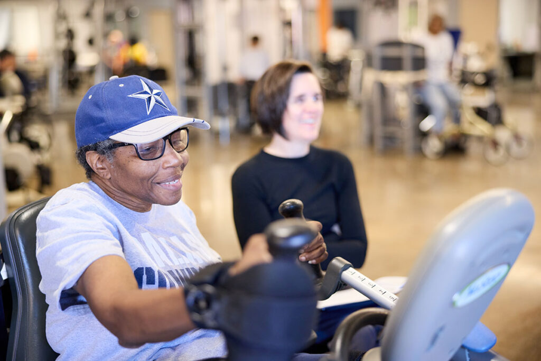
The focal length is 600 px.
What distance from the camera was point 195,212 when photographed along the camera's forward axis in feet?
16.5

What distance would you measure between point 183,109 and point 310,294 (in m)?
8.67

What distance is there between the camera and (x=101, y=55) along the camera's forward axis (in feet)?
31.7

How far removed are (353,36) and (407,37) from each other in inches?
578

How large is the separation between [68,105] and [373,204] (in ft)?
30.8

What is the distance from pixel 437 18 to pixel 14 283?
269 inches

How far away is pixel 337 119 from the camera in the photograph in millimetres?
11164

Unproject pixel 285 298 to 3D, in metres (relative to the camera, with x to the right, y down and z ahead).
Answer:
(0.02, 0.14, 0.72)

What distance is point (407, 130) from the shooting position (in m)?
7.36

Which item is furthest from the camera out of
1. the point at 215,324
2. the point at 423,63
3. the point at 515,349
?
the point at 423,63

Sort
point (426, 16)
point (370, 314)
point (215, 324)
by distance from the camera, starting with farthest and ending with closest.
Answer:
point (426, 16) → point (370, 314) → point (215, 324)

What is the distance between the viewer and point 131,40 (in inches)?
597

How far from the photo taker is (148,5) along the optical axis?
65.2 ft

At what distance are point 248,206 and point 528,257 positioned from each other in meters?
2.48

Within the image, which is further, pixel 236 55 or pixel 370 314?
pixel 236 55

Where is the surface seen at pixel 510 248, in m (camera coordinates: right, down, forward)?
(0.37, 0.11, 0.92)

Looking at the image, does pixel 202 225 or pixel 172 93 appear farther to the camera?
pixel 172 93

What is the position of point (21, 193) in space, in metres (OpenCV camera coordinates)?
(-2.41, 0.13, 5.78)

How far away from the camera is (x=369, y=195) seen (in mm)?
5488

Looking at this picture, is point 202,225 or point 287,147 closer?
point 287,147

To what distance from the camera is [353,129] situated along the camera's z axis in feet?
32.0

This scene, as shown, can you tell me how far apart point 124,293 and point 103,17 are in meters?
9.94

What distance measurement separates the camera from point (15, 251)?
135cm
